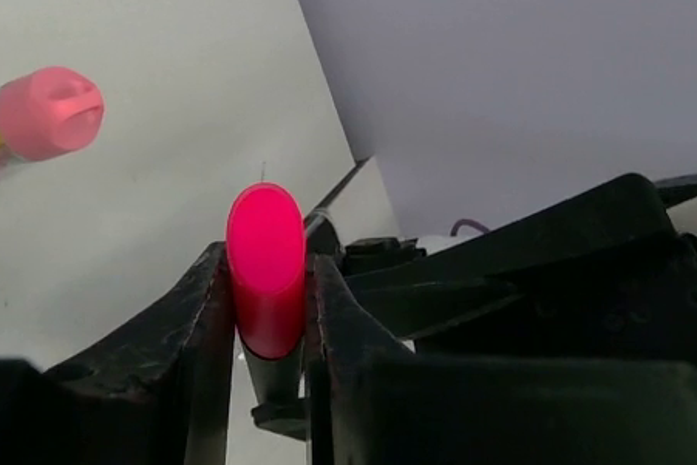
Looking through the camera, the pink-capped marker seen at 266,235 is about 12.1 centimeters away.
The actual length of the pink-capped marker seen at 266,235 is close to 3.8 centimeters.
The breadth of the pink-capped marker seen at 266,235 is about 1.5 centimeters.
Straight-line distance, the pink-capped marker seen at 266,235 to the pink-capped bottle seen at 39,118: 20.0 centimeters.
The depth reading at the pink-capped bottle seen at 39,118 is 28.0 centimeters.
